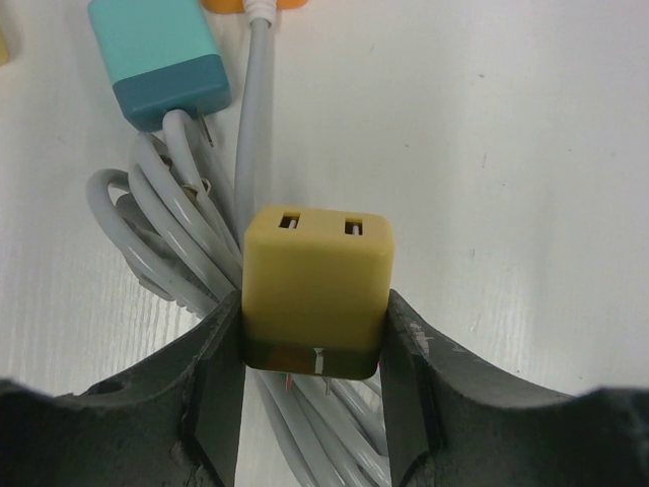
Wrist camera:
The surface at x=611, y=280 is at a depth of 21.9 cm.
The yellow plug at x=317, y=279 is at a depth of 11.6 cm.
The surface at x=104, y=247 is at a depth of 18.1 cm.
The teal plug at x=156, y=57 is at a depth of 15.9 cm.
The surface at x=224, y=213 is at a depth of 17.9 cm.
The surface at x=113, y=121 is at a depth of 18.1 cm.
